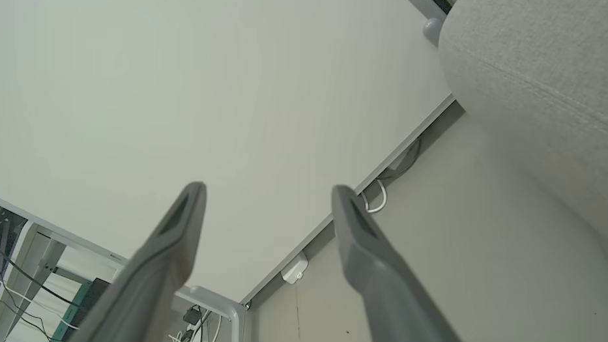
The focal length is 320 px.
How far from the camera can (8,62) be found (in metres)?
0.594

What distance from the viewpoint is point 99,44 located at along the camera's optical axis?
606 mm

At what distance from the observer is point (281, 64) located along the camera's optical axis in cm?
67.5

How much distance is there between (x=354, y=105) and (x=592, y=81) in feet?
1.749

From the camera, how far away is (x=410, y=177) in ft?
2.752

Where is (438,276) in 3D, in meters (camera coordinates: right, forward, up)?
(0.257, 0.629, -0.203)

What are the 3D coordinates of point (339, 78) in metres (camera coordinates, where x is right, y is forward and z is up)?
(0.075, 0.706, 0.201)

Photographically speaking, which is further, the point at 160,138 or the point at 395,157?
the point at 395,157

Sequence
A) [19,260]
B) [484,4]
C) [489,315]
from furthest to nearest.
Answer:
1. [19,260]
2. [489,315]
3. [484,4]

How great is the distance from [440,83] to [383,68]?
13.9 cm

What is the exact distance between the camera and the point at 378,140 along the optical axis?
0.793 meters

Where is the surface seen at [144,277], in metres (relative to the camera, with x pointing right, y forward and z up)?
(-0.035, 0.067, -0.023)

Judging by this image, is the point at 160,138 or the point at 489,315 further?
the point at 160,138

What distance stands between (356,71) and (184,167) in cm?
46.1

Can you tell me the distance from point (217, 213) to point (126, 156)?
0.269 meters

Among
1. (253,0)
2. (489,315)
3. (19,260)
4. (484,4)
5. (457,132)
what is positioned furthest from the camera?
(19,260)

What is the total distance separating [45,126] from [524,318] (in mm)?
988

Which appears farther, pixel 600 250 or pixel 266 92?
pixel 266 92

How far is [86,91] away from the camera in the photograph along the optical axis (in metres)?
0.647

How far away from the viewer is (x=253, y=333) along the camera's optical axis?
3.354ft

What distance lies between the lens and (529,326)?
473 millimetres

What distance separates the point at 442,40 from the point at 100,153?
0.738 m

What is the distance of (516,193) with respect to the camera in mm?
601
